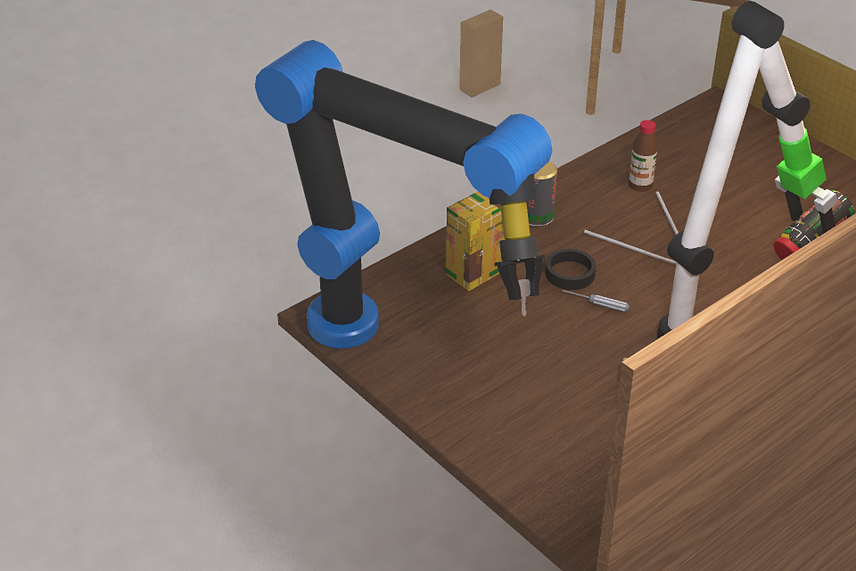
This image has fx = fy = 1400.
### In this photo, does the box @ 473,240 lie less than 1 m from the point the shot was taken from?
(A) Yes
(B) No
B

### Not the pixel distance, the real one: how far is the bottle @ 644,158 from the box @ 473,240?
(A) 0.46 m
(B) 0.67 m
A

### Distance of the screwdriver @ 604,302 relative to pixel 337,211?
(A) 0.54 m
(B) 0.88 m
A

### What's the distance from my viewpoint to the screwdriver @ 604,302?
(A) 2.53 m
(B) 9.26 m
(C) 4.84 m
A

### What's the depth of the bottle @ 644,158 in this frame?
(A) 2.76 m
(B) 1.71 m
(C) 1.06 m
A

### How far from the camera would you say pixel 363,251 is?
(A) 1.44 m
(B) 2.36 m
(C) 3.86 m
B

